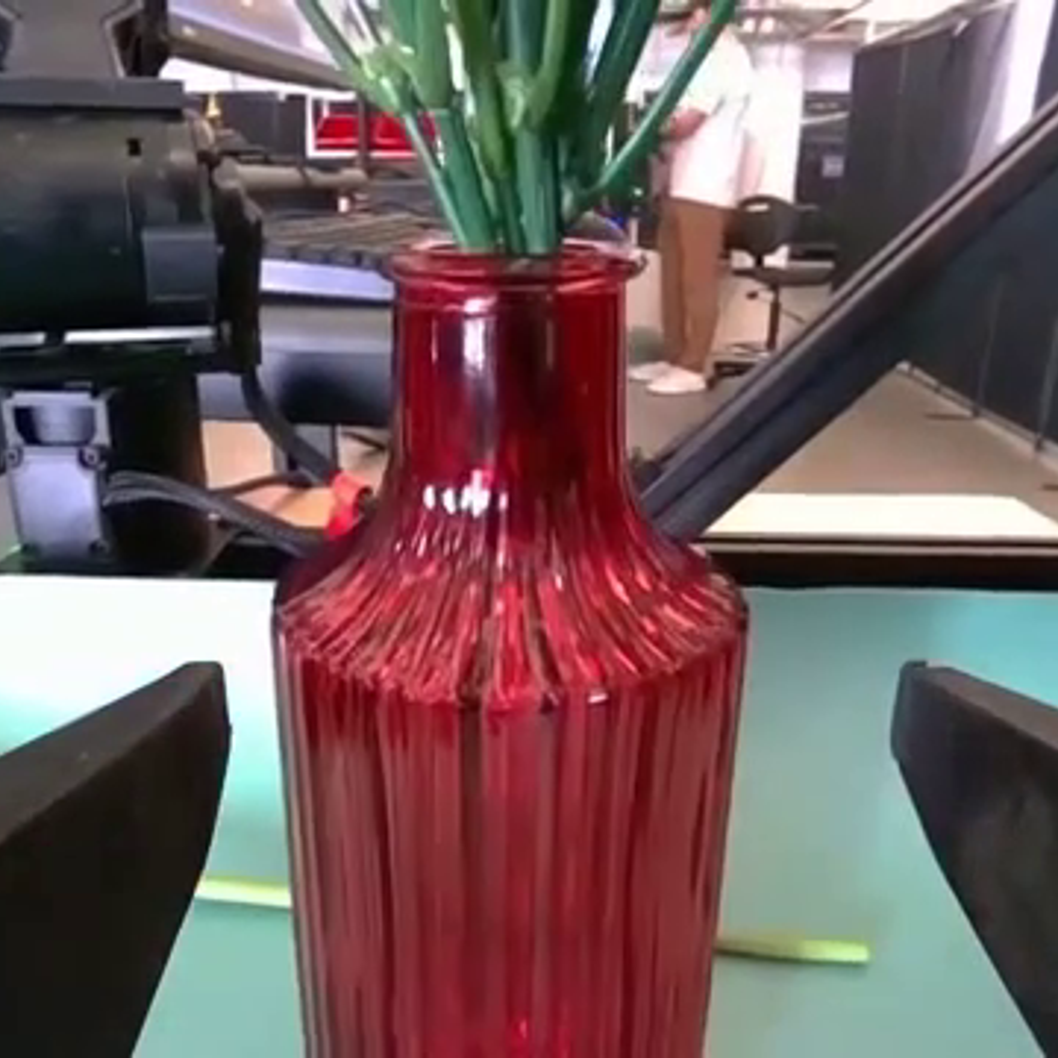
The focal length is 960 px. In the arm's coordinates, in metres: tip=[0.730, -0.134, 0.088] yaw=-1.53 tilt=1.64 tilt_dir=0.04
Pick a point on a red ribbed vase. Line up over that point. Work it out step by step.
Red ribbed vase: pixel (506, 768)
Going straight down, the gripper lands at: (572, 703)
Error right in the picture ≈ -0.008 m
Error up in the picture ≈ -0.013 m
Picture right, in the arm's axes = (cos(yaw), sin(yaw)) = (cos(-1.53), sin(-1.53)) = (0.041, -0.999)
Picture up, in the arm's axes = (-sin(yaw), cos(yaw)) = (0.999, 0.041)
Move = error right × picture right + error up × picture up = -0.008 × (0.041, -0.999) + (-0.013) × (0.999, 0.041) = (-0.013, 0.007) m
New position = tip + move = (0.730, -0.134) + (-0.013, 0.007) = (0.717, -0.127) m
Distance to move = √((-0.013)² + 0.007²) = 0.015 m
Lined up to begin with (within 0.02 m)? 0.015 < 0.02, so yes
